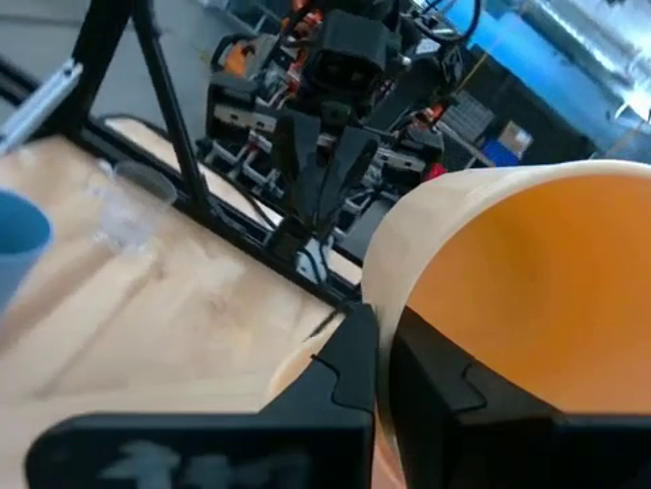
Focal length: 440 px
From where this photo was taken, how far away is the point at <319, 186> (mm)? Answer: The depth is 315 mm.
What is the depth value of the point at <507, 337> (mm)? Answer: Roughly 159 mm from the viewpoint.
Estimate how far from the lens the point at <139, 355> is. Give it in mm. Answer: Roughly 428 mm from the viewpoint.
Would you say the point at <585, 360> or the point at <313, 374> is farther from the camera? Answer: My answer is the point at <585, 360>.
Is the point at <186, 42> nearer than 3000 mm to the camera or not? Answer yes or no. Answer: no
Between the point at <507, 337> and the point at <585, 360>, what's the distance (mm)? Answer: Roughly 26 mm.
